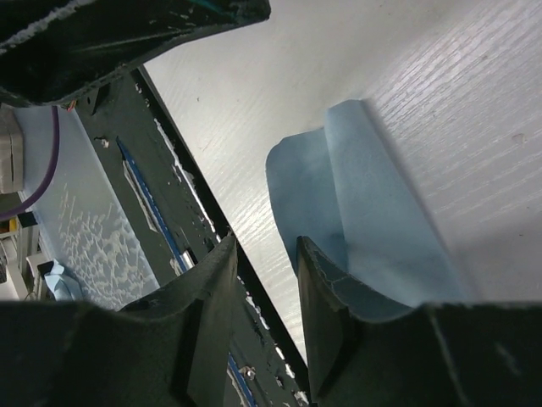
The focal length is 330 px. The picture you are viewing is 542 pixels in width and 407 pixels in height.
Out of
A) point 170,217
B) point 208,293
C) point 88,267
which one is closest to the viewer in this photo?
point 208,293

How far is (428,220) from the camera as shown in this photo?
4.92 inches

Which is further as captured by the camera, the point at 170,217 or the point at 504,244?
the point at 170,217

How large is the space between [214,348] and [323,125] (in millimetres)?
102

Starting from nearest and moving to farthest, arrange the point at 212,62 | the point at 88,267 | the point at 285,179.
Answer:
the point at 285,179 → the point at 212,62 → the point at 88,267

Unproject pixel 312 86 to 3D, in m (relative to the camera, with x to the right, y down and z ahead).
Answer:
(0.019, -0.052, 0.145)

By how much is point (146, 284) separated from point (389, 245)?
0.256m

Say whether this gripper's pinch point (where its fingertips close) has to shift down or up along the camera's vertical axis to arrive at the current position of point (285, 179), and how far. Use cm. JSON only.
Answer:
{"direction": "up", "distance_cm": 2.9}

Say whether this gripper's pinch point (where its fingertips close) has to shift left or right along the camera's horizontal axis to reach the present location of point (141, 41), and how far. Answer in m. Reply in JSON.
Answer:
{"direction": "left", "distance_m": 0.035}

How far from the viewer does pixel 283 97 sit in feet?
0.520

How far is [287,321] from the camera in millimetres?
197

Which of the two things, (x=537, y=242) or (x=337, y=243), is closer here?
(x=537, y=242)

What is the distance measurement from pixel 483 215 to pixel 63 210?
20.15 inches

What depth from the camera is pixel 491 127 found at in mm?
104

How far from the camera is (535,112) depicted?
3.77 inches

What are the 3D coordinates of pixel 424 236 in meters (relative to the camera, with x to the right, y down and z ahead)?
(0.059, 0.012, 0.126)

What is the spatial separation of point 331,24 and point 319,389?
0.130 m

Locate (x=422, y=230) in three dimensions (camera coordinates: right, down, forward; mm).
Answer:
(58, 10, 127)

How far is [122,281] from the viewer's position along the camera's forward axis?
0.366 meters

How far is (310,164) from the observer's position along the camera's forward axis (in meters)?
0.152

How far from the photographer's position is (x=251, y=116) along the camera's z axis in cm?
17.6

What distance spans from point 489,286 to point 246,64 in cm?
14.5

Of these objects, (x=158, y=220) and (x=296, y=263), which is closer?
(x=296, y=263)

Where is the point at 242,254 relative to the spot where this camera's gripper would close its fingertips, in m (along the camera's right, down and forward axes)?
(-0.016, 0.016, 0.064)

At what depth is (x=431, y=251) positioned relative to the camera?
0.412 ft

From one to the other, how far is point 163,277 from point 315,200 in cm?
18.7

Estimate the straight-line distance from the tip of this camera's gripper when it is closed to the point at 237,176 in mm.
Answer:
60
